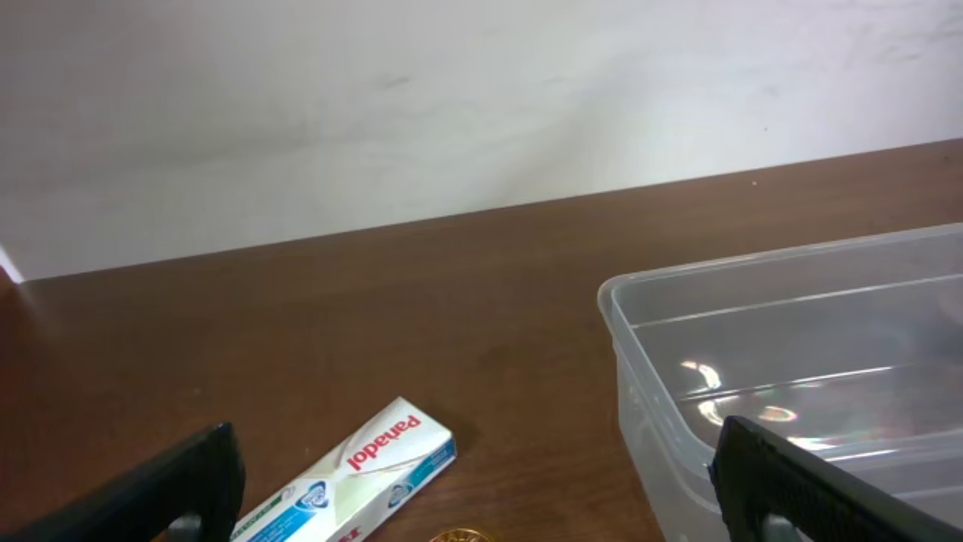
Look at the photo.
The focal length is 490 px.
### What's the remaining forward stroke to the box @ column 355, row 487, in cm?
Still 10.9 centimetres.

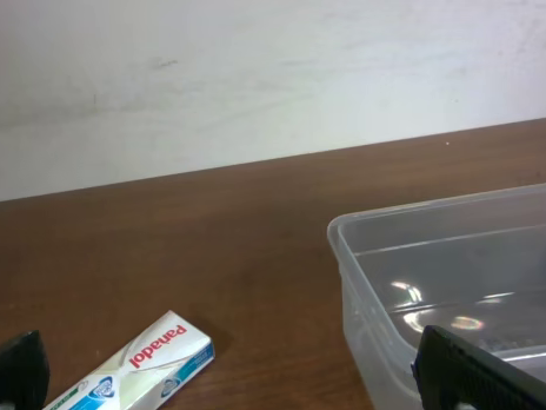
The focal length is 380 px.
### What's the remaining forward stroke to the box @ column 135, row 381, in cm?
Still 10.9 centimetres.

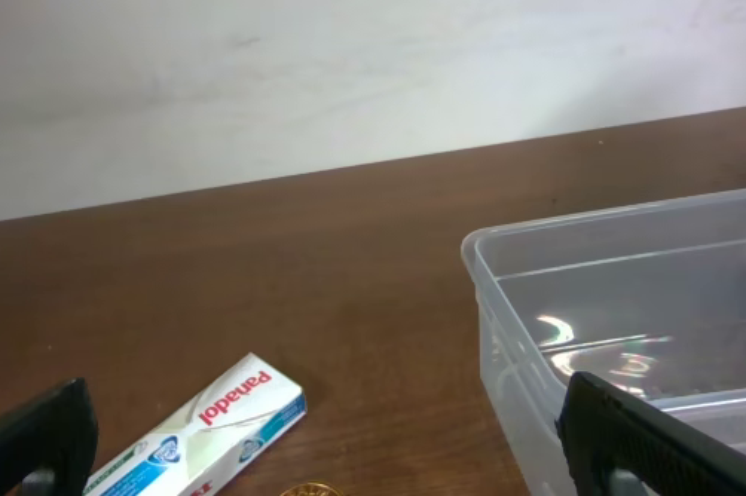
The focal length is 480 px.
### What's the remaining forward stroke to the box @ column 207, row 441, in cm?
Still 10.9 centimetres.

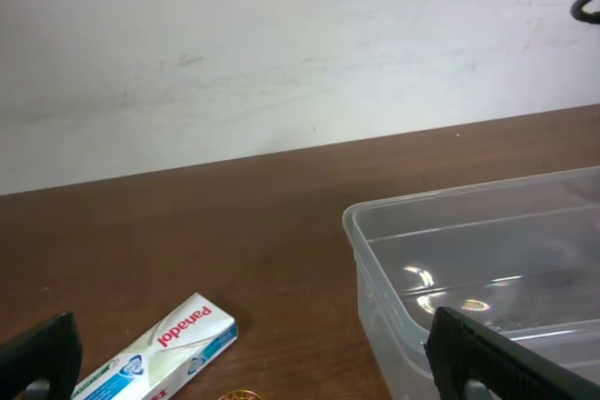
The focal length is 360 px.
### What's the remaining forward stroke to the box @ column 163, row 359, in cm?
Still 10.9 centimetres.

